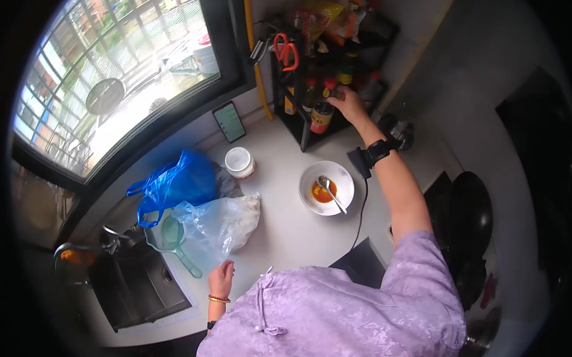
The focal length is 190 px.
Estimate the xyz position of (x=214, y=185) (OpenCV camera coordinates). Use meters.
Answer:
(-0.231, 0.023, 0.576)

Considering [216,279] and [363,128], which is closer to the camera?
[363,128]

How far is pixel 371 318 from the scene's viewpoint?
14.6 cm

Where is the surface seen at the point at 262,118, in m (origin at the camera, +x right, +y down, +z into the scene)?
(-0.094, -0.234, 0.708)

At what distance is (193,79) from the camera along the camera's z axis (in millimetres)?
552

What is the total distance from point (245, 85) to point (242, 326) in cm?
60.5

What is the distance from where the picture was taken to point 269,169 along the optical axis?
2.175 ft

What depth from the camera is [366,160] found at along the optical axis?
36.5cm

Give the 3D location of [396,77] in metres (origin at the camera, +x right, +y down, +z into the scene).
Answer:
(0.367, -0.340, 0.484)

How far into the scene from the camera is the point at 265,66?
0.478 metres

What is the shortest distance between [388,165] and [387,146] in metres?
0.040

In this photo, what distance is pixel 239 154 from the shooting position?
1.959ft

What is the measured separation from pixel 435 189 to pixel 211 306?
2.844 feet

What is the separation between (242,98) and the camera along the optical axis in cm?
57.9

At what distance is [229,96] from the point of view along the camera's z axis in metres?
0.540

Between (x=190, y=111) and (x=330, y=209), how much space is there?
1.731 ft

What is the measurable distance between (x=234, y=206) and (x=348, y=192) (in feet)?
1.199

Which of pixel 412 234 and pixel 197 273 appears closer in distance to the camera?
pixel 412 234

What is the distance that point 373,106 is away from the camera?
2.169ft

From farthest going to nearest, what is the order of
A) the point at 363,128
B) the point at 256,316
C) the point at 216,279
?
the point at 216,279
the point at 363,128
the point at 256,316

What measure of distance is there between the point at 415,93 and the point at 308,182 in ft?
2.062

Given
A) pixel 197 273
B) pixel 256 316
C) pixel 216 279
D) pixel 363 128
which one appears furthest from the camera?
pixel 197 273

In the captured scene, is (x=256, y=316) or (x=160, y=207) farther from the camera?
(x=160, y=207)
